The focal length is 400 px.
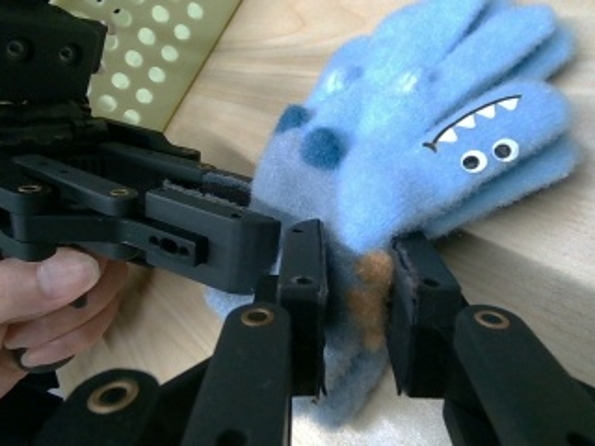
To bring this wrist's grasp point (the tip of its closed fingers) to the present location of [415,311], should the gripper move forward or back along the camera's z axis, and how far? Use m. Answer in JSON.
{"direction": "back", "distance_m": 0.041}

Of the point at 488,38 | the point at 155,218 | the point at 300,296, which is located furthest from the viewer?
the point at 155,218

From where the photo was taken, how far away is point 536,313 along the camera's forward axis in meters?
0.093

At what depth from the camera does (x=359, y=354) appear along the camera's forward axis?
0.093m

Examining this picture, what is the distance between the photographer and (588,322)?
0.281 feet

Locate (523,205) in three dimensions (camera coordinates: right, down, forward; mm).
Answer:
(59, -5, 103)

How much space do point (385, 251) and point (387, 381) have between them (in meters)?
0.038

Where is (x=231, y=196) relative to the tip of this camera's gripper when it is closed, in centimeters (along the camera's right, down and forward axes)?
(-3.6, -1.8, 3.3)

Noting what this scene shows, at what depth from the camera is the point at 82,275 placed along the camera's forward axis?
0.443 ft

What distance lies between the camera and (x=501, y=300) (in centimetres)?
9.9

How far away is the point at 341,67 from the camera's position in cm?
13.1

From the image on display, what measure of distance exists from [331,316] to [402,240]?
23 millimetres

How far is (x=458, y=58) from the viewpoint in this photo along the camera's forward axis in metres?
0.098

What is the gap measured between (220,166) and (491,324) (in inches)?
6.51

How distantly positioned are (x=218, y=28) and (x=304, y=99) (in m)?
0.116

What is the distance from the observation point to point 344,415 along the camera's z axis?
0.111 metres

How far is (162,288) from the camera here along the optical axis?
20.2 cm

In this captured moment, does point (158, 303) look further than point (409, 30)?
Yes

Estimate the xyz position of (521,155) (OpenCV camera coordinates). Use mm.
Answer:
(46, -14, 82)

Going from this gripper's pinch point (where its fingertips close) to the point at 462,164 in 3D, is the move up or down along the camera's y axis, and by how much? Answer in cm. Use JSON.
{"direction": "up", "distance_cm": 2.1}

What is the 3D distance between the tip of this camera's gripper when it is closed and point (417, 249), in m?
0.032

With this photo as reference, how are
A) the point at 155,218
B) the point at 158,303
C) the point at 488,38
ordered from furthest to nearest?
the point at 158,303, the point at 155,218, the point at 488,38

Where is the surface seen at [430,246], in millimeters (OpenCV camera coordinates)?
(28, 5, 85)

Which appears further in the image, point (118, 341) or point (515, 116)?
point (118, 341)

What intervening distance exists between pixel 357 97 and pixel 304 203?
0.103ft

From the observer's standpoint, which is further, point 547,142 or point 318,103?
point 318,103

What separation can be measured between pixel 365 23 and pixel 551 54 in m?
0.086
